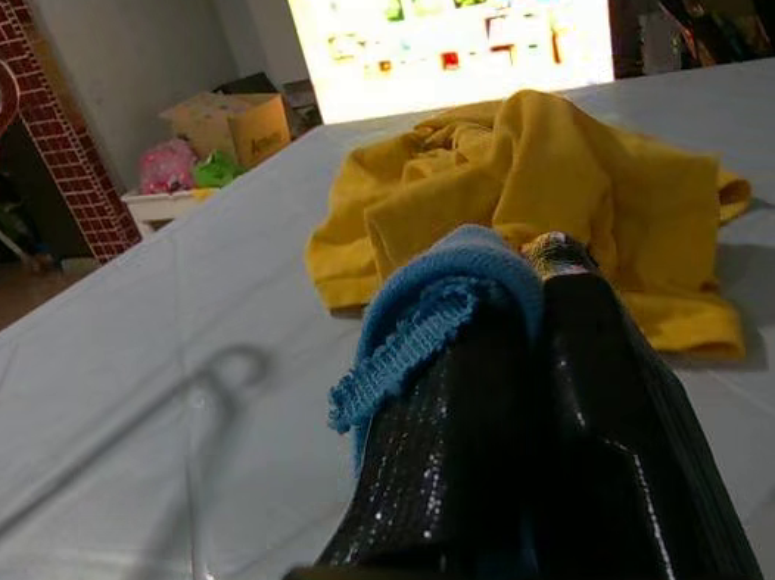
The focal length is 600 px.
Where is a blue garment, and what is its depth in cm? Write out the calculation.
Pixel: (430, 298)
Edges: (330, 403), (526, 263)
Apparent size = √((526 − 330)² + (403 − 263)²) = 241 px
Physical size ≈ 2.8 cm
Distance from the camera = focal length × physical size ÷ apparent size = 600 × 2.8 ÷ 241 = 7.0 cm
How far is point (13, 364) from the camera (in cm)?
37.6
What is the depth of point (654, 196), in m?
0.293
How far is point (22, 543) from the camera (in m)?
0.236
